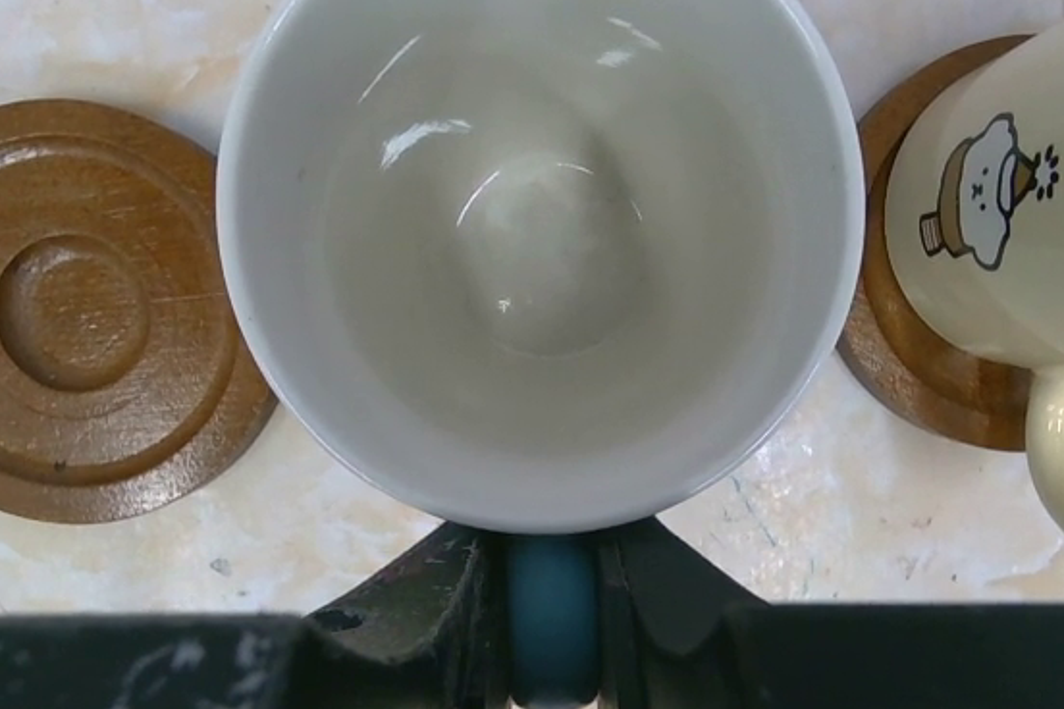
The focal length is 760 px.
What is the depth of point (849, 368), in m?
0.210
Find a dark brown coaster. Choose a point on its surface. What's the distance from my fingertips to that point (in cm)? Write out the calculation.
Where the fingertips would meet: pixel (559, 475), depth ≈ 14.9 cm
Dark brown coaster: pixel (112, 386), depth ≈ 19.5 cm
Forward = object depth - fingertip depth = 19.5 - 14.9 = 4.6 cm
Right of the fingertips ≈ -11.8 cm
Down from the fingertips ≈ -1.7 cm
Distance = sqrt(forward^2 + right^2 + down^2) = sqrt(4.6^2 + (-11.8)^2 + (-1.7)^2) = 12.8 cm
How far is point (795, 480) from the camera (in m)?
0.212
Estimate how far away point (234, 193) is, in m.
0.098
